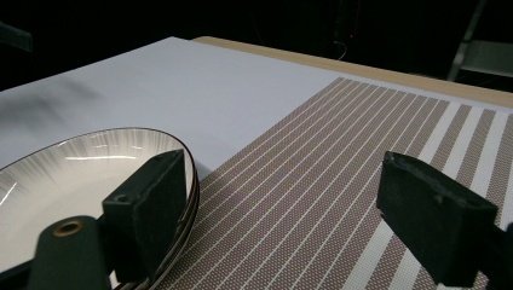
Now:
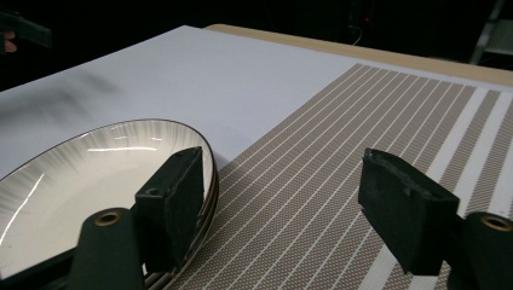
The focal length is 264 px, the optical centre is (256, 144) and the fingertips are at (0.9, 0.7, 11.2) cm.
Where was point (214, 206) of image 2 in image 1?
[194, 215]
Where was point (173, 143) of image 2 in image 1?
[155, 151]
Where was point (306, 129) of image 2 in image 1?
[290, 139]
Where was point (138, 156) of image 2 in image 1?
[119, 165]
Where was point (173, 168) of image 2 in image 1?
[149, 172]
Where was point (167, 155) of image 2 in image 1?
[145, 160]
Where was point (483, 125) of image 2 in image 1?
[456, 137]
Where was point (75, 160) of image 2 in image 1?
[52, 168]
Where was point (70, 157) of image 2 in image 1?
[47, 166]
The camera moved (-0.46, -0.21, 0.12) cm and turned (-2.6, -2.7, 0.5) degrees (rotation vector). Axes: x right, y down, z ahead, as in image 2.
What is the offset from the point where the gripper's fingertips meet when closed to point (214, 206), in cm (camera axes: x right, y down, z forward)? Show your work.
Match in image 1: (194, 215)
Lens distortion: small
Without the rotation = (194, 215) rotated by (2.6, 2.7, -0.5) degrees = (208, 202)
Shift in x = 208 - 214 = -6 px, too small to triangulate
Depth ≈ 18.1 cm
Right of the camera = (x - centre x) * depth / focal length = (214 - 256) * 18.1 / 264 = -2.9 cm
Down from the camera = (y - centre y) * depth / focal length = (206 - 144) * 18.1 / 264 = 4.3 cm
Offset = (right, down, depth) - fingertips = (-2.9, 4.3, 18.1) - (0.9, 0.7, 11.2) = (-3.8, 3.6, 6.9) cm
Is that point where the fingertips would close? no
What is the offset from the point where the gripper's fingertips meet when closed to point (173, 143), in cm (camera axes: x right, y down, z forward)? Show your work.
Match in image 1: (155, 151)
Lens distortion: small
Without the rotation = (155, 151) rotated by (2.6, 2.7, -0.5) degrees = (169, 140)
Shift in x = 169 - 173 = -4 px, too small to triangulate
Depth ≈ 24.8 cm
Right of the camera = (x - centre x) * depth / focal length = (173 - 256) * 24.8 / 264 = -7.8 cm
Down from the camera = (y - centre y) * depth / focal length = (143 - 144) * 24.8 / 264 = -0.1 cm
Offset = (right, down, depth) - fingertips = (-7.8, -0.1, 24.8) - (0.9, 0.7, 11.2) = (-8.7, -0.8, 13.6) cm
Is that point where the fingertips would close? no
